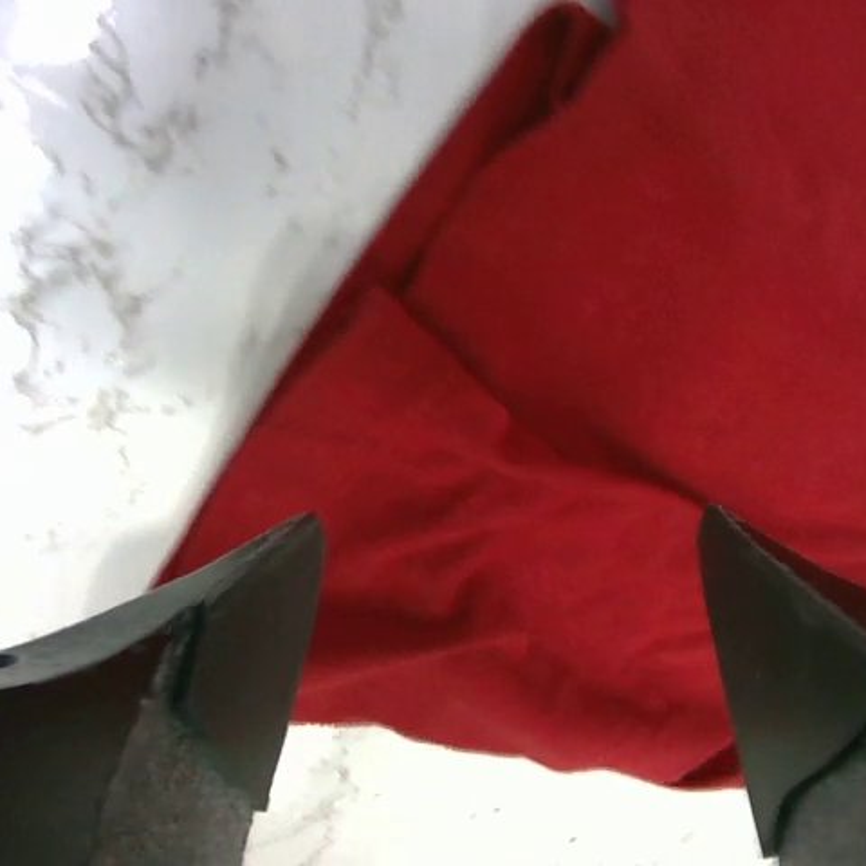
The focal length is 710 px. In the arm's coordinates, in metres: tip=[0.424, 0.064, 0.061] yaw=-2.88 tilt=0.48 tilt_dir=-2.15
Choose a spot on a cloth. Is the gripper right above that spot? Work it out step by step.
Cloth: at (755, 271)
Spot straight below the gripper: (447, 423)
Error right in the picture ≈ 0.087 m
Error up in the picture ≈ 0.031 m
Picture right, in the arm's axes = (cos(yaw), sin(yaw)) = (cos(-2.88), sin(-2.88)) = (-0.966, -0.259)
Picture up, in the arm's axes = (-sin(yaw), cos(yaw)) = (0.259, -0.966)
Move = error right × picture right + error up × picture up = 0.087 × (-0.966, -0.259) + 0.031 × (0.259, -0.966) = (-0.076, -0.052) m
Target = tip + move = (0.424, 0.064) + (-0.076, -0.052) = (0.348, 0.012) m
Distance to move = √((-0.076)² + (-0.052)²) = 0.092 m
Lined up (within 0.02 m)? 0.092 ≥ 0.02, so no
